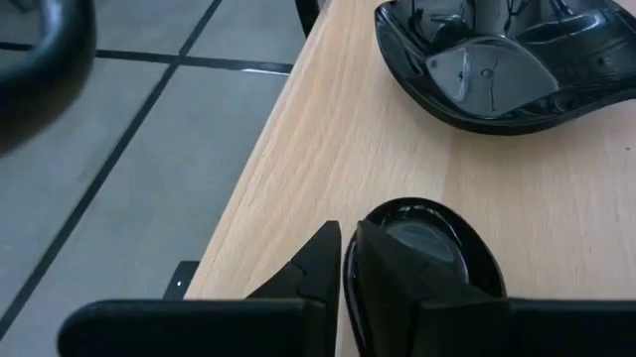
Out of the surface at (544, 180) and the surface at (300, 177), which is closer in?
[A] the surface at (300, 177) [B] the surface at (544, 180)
[B] the surface at (544, 180)
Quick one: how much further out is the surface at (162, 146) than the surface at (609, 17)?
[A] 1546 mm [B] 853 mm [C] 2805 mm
[A] 1546 mm
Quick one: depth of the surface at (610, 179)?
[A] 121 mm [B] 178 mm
[A] 121 mm
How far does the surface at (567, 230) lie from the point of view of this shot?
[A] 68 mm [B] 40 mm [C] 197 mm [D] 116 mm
[D] 116 mm
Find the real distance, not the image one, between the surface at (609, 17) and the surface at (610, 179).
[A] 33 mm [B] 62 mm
[B] 62 mm
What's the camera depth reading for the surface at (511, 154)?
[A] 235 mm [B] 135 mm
[B] 135 mm
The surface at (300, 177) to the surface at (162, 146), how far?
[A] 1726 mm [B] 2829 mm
[A] 1726 mm
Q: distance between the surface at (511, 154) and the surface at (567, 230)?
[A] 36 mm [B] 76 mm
[A] 36 mm
